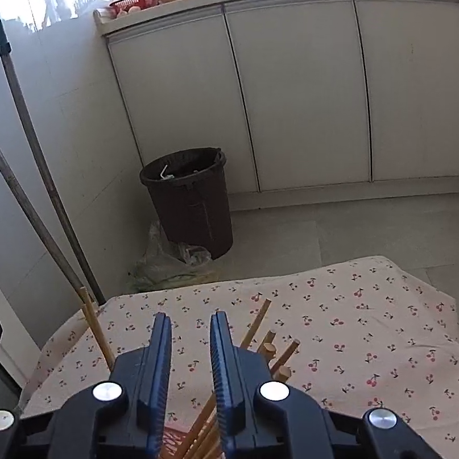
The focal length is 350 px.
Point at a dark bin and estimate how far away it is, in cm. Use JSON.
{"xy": [192, 200], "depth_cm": 96.8}
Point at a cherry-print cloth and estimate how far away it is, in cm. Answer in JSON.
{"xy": [379, 336], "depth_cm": 38.7}
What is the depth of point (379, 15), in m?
0.783
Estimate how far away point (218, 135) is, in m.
1.128
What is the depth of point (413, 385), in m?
0.315
